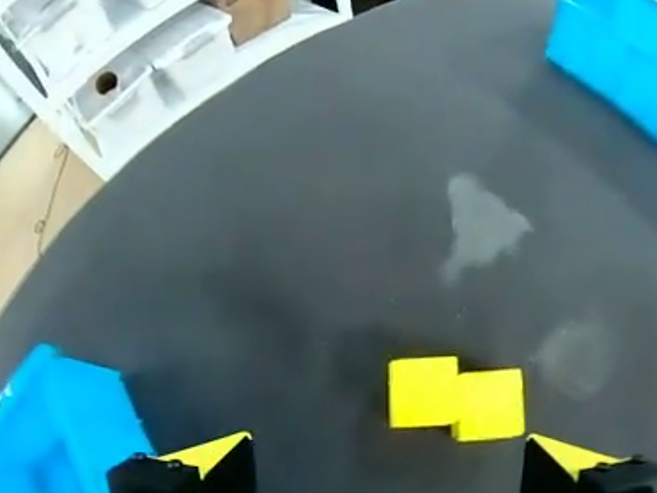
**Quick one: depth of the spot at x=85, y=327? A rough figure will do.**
0.24 metres

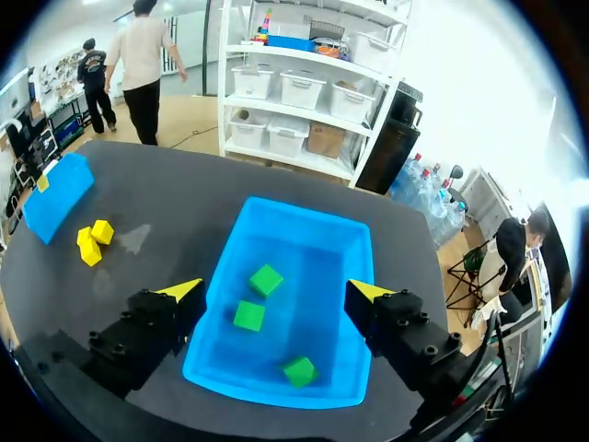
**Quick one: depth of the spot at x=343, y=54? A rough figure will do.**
0.89 metres

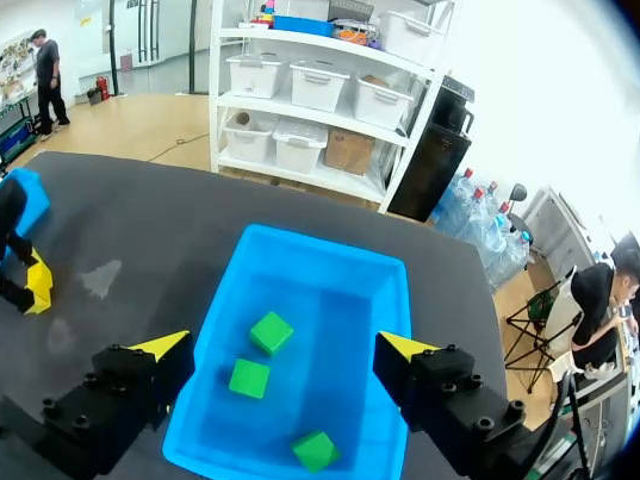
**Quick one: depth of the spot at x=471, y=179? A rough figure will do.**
1.52 metres

